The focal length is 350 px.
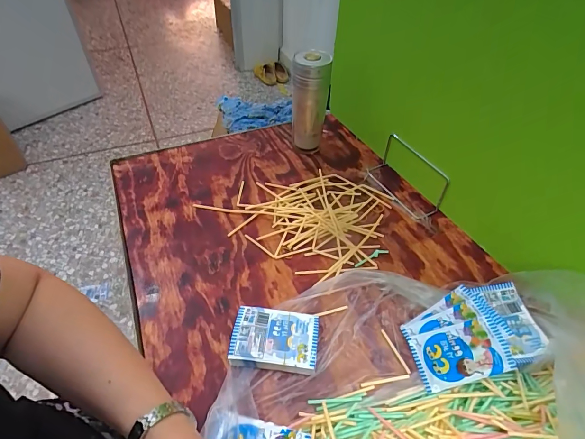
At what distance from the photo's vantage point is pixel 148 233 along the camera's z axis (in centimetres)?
58.3

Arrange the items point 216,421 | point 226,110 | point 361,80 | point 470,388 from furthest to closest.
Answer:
point 226,110 > point 361,80 > point 470,388 > point 216,421

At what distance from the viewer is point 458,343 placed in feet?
1.397

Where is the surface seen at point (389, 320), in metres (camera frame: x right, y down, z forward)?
(0.132, 0.137, 0.478)

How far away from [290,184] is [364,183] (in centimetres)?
13.8

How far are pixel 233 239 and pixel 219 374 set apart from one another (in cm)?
21.4

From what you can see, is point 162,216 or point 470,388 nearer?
point 470,388

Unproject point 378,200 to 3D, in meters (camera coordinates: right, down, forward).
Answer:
(0.153, -0.034, 0.630)

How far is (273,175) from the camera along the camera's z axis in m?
0.681

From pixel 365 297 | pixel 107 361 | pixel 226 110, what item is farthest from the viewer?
pixel 226 110

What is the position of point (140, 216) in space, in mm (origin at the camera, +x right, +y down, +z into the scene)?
(-262, -4, 609)

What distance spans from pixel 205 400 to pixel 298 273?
0.208 metres

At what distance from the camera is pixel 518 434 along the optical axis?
13.85 inches

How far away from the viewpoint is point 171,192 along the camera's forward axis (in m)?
0.649

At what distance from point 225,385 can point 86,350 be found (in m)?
0.170

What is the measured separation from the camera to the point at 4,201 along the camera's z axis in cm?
148.2

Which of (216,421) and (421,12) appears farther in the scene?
(421,12)

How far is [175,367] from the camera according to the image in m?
0.439

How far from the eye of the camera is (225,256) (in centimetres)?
55.2

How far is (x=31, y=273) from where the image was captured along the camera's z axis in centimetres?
32.2

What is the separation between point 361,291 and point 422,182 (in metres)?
0.352

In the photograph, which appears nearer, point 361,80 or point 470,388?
point 470,388

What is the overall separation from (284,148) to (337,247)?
0.276 m
